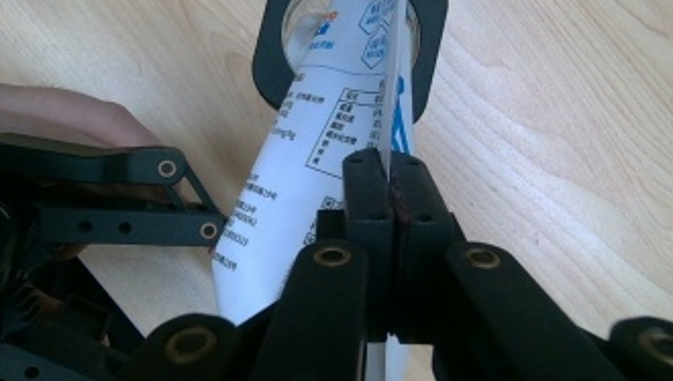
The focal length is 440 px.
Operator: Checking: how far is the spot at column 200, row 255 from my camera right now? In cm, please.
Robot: 25.7
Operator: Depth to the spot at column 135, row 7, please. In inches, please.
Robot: 9.9
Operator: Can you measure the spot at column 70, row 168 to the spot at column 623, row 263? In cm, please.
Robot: 29.7
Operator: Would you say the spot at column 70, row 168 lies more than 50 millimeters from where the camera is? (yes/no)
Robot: yes
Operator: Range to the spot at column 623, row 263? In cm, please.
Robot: 27.3
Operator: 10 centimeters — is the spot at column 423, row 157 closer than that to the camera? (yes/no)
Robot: no
